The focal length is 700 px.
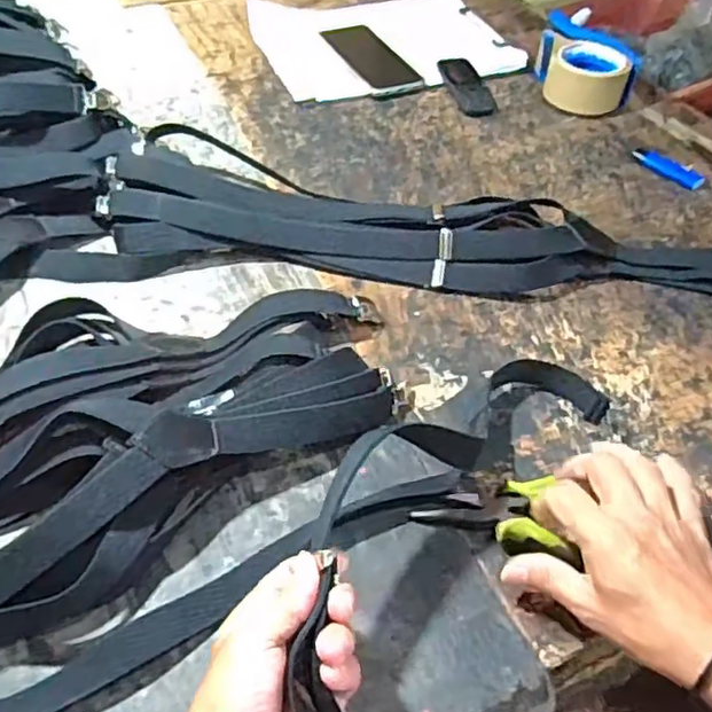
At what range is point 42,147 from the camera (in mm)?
628

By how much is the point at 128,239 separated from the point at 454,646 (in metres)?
0.420

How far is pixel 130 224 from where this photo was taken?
1.969 ft

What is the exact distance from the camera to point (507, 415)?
1.809 ft

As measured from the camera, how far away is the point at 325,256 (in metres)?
0.649

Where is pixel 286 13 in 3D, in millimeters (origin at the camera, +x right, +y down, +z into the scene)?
(-96, -469, 940)

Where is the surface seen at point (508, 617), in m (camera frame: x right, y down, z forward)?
(0.096, 0.164, 0.444)

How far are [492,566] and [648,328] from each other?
283mm

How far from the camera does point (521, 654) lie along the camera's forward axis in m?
0.426

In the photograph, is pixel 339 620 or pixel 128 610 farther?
pixel 128 610

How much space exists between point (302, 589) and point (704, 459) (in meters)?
0.337

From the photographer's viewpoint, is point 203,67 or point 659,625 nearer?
point 659,625

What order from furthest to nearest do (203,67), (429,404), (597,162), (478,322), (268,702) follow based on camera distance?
1. (203,67)
2. (597,162)
3. (478,322)
4. (429,404)
5. (268,702)

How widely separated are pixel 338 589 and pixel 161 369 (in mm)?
247

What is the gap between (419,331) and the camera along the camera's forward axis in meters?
0.605

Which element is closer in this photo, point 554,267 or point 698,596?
point 698,596

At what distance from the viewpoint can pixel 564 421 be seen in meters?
0.548

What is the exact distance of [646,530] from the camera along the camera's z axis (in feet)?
1.315

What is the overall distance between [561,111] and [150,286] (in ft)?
1.776

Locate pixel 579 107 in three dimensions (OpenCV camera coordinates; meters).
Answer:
(0.271, -0.303, 0.850)

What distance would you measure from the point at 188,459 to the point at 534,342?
316mm

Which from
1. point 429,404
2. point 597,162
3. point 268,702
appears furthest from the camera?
point 597,162

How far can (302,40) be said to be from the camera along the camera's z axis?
2.948 feet
